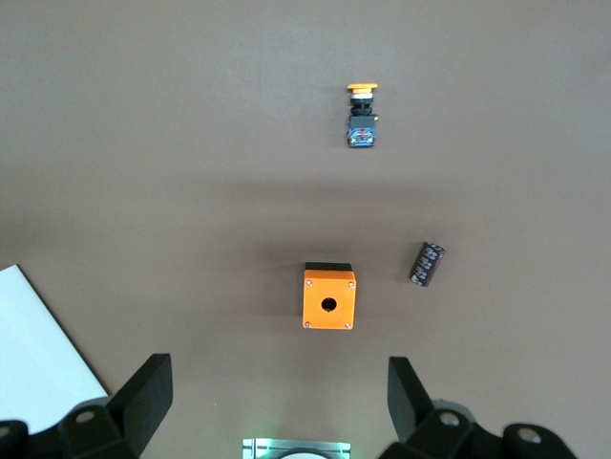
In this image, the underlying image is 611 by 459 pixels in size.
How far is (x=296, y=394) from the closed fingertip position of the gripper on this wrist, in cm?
52.9

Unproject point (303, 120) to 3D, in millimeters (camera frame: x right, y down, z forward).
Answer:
(-7, -151, 508)

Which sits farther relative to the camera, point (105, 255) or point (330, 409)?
point (330, 409)

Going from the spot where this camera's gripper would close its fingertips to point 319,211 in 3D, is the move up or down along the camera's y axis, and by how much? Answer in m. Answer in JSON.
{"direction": "up", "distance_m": 0.088}

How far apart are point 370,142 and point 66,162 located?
43.3 centimetres

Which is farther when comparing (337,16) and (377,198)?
(377,198)

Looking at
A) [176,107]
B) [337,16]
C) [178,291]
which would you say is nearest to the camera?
[337,16]

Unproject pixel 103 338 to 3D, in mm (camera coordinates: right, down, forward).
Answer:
(-341, 180, 612)

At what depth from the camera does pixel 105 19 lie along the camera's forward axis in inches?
18.60

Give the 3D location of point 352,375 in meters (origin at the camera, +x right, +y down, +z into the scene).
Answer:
(0.076, 0.246, 0.630)

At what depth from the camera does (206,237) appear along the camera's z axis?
55.8 cm

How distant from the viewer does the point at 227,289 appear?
0.58 m

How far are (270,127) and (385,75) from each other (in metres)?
0.17

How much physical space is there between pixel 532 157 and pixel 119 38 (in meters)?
0.58

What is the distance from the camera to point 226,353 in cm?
61.9

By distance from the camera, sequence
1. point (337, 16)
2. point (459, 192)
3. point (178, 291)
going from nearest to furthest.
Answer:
point (337, 16) < point (459, 192) < point (178, 291)

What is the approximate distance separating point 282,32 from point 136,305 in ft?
1.52

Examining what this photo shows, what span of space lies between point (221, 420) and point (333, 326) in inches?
12.18

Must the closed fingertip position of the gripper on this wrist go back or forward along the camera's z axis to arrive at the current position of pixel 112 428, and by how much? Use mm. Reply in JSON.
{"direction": "back", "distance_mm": 56}

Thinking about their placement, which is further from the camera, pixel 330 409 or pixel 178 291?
pixel 330 409

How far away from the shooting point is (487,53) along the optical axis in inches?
18.96

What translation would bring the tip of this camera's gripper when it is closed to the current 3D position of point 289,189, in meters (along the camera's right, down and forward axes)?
(-0.016, -0.119, 0.373)

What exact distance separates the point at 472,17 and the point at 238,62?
12.11 inches

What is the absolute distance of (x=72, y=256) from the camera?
0.57 m

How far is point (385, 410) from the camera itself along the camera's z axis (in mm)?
651

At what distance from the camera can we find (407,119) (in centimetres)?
50.6

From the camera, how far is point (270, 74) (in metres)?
0.49
